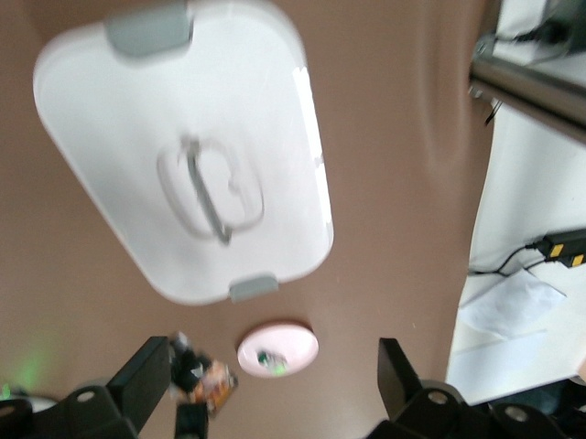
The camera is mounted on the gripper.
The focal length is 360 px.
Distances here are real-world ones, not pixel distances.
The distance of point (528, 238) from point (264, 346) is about 630 mm.
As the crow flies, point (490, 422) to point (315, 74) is 454 mm.
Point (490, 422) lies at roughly 100 mm from the camera.
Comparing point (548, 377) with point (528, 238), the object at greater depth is point (548, 377).
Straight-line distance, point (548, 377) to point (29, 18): 1656 mm.
